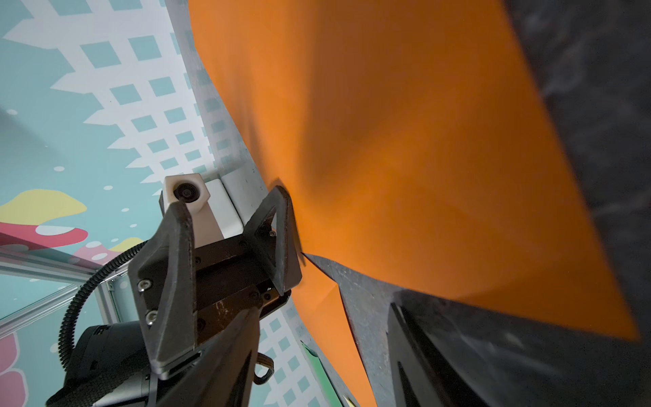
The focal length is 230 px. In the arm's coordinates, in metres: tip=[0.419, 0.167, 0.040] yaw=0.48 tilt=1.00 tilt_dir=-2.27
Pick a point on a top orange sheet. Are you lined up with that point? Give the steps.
Top orange sheet: pixel (383, 102)
Spot straight below the gripper: (373, 285)
Offset right in the image ~ -0.014 m, ignoring height (the point only appears right of the landing spot because of the viewpoint)
Offset up in the image ~ 0.077 m
Image right, in the arm's axes = (cos(yaw), sin(yaw)) = (cos(0.48), sin(0.48)) = (0.887, 0.462)
Image up, in the arm's axes = (-sin(yaw), cos(yaw)) = (-0.462, 0.887)
Move = offset right * image right + offset up * image up = -0.014 * (0.887, 0.462) + 0.077 * (-0.462, 0.887) = (-0.048, 0.062) m
New position = tip + move = (0.419, 0.167) + (-0.048, 0.062) = (0.371, 0.229) m
Distance to move = sqrt((-0.048)**2 + 0.062**2) = 0.078 m
Lined up (within 0.02 m)? 0.078 >= 0.02, so no
